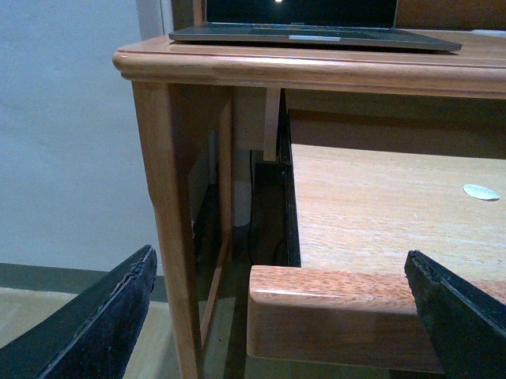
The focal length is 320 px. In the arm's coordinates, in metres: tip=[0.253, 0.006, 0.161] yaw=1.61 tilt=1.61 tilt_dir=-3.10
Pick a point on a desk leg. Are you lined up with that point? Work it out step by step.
Desk leg: pixel (170, 204)
Going straight down, the gripper lands at: (270, 362)
Offset right in the image ≈ -0.103 m
Offset up in the image ≈ 0.252 m
Image right, in the arm's axes = (cos(yaw), sin(yaw)) = (cos(1.61), sin(1.61)) = (-0.039, 0.999)
Image up, in the arm's axes = (-sin(yaw), cos(yaw)) = (-0.999, -0.039)
Move = offset right × image right + offset up × image up = -0.103 × (-0.039, 0.999) + 0.252 × (-0.999, -0.039) = (-0.248, -0.113) m
New position = tip + move = (0.253, 0.006) + (-0.248, -0.113) = (0.005, -0.107) m
Length of the move = √((-0.248)² + (-0.113)²) = 0.273 m
Lined up (within 0.02 m)? 0.273 ≥ 0.02, so no
